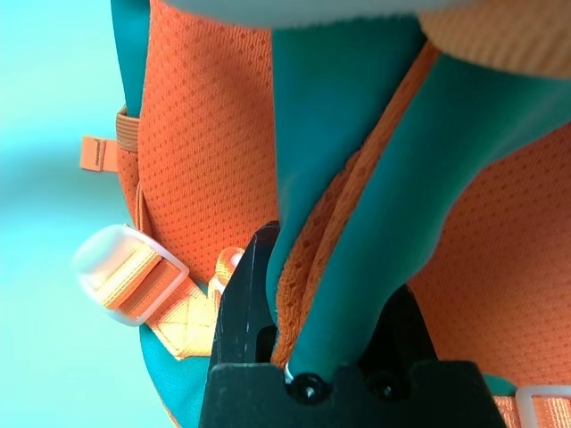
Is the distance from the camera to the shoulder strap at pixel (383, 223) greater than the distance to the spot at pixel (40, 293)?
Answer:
No.
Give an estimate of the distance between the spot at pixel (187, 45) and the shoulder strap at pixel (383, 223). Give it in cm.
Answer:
I get 8.1 centimeters.
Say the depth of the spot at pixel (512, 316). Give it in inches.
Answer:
It's 4.1 inches away.
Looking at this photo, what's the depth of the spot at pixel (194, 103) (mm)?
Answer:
I'd estimate 110 millimeters.
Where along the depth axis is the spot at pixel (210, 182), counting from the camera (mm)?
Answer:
Estimated at 119 millimeters.
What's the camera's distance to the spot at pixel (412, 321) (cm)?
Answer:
It's about 7.5 centimeters away.
